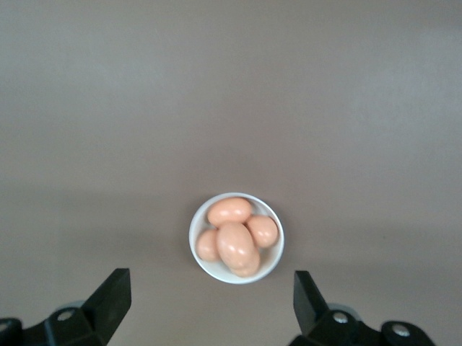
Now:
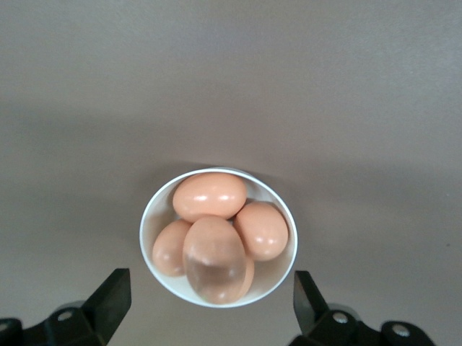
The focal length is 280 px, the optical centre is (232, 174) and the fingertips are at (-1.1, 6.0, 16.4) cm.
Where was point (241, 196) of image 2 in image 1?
[248, 210]
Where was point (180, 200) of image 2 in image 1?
[211, 214]
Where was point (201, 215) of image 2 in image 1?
[225, 222]
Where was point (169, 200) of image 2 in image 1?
[204, 216]
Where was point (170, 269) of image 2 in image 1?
[209, 256]
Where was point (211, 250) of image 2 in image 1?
[233, 239]
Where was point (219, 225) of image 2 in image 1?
[237, 227]
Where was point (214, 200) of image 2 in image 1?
[232, 213]
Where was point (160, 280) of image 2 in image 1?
[202, 266]
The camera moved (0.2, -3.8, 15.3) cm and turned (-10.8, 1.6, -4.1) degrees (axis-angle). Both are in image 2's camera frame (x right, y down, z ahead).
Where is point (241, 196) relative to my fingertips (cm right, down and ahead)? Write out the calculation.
Same point in image 1: (248, 210)
Lens distortion: small
Corrected for the turn = (248, 210) rotated by (10.8, -1.6, 4.1) degrees = (239, 158)
Shift in y = 158 - 196 = -38 px
Pixels from centre = 158 - 174 = -16 px
Depth = (focal length * move down - pixels from centre * move ahead) / shift = (280 * (-3.8) - (-16) * 15.3) / (-38) = (-1064 - (-244.8)) / (-38) = -819.2 / (-38) = 21.6 cm
Right of the camera = (x - centre x) * depth / focal length = (241 - 232) * 21.6 / 280 = 0.7 cm
Down from the camera = (y - centre y) * depth / focal length = (196 - 174) * 21.6 / 280 = 1.7 cm
Offset = (right, down, depth) - fingertips = (0.7, 1.7, 21.6) - (-1.1, 6.0, 16.4) = (1.8, -4.3, 5.2) cm
Is that point where the fingertips would close? no
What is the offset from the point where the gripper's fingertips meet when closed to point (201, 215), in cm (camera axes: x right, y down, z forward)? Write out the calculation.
Same point in image 1: (225, 222)
Lens distortion: small
Corrected for the turn = (225, 222) rotated by (10.8, -1.6, 4.1) degrees = (216, 168)
Shift in y = 168 - 215 = -47 px
Pixels from centre = 168 - 174 = -6 px
Depth = (focal length * move down - pixels from centre * move ahead) / shift = (280 * (-3.8) - (-6) * 15.3) / (-47) = (-1064 - (-91.8)) / (-47) = -972.2 / (-47) = 20.7 cm
Right of the camera = (x - centre x) * depth / focal length = (201 - 232) * 20.7 / 280 = -2.3 cm
Down from the camera = (y - centre y) * depth / focal length = (215 - 174) * 20.7 / 280 = 3.0 cm
Offset = (right, down, depth) - fingertips = (-2.3, 3.0, 20.7) - (-1.1, 6.0, 16.4) = (-1.2, -3.0, 4.3) cm
Is that point where the fingertips would close? no
